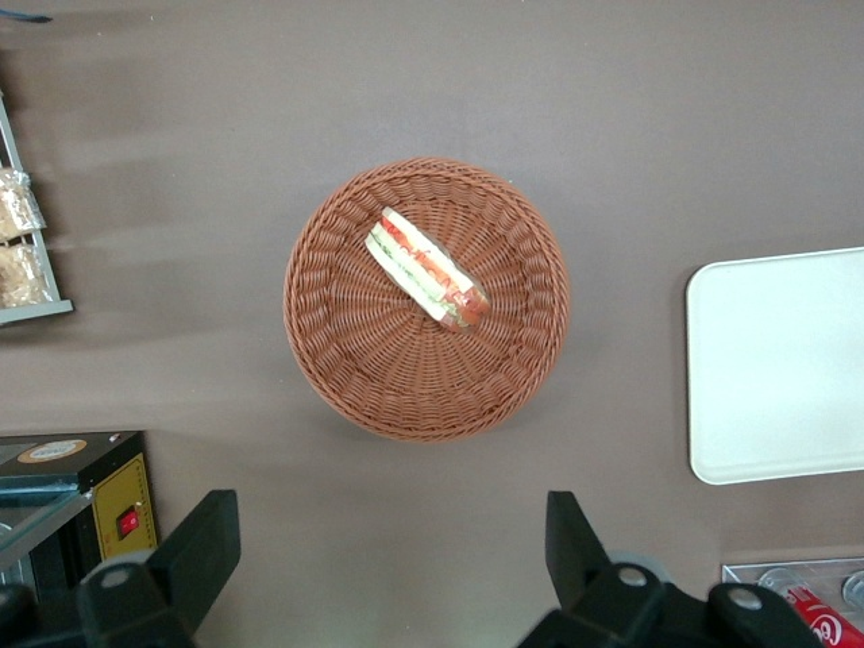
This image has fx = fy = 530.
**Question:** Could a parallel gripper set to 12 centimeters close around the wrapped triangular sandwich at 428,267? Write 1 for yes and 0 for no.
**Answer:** 1

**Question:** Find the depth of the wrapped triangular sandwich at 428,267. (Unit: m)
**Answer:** 0.481 meters

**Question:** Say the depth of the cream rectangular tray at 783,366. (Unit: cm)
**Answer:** 60.5 centimeters

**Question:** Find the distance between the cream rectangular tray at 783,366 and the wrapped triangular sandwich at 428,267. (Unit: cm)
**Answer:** 44.1 centimeters

